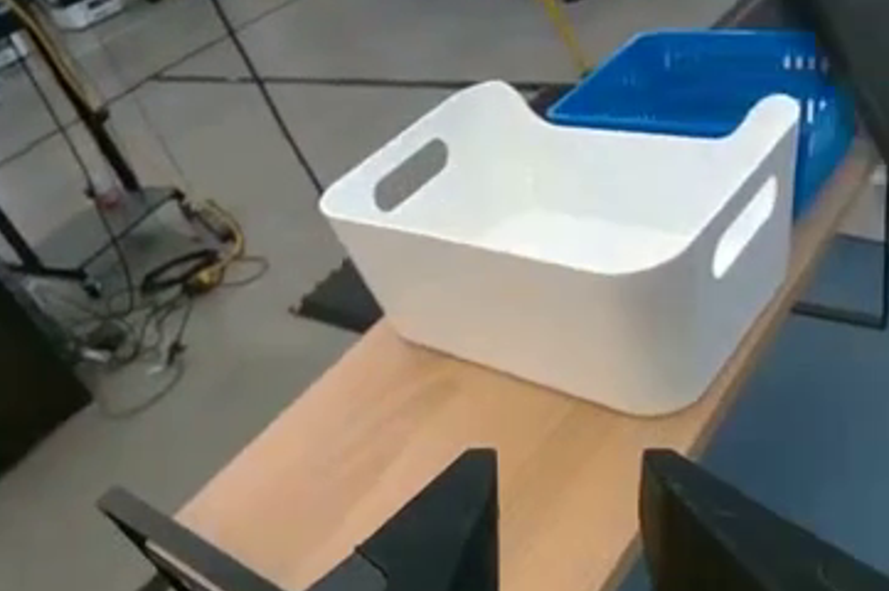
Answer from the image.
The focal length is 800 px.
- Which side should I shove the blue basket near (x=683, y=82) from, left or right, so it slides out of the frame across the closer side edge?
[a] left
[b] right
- [a]
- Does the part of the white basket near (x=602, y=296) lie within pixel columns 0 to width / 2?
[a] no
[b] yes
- [a]
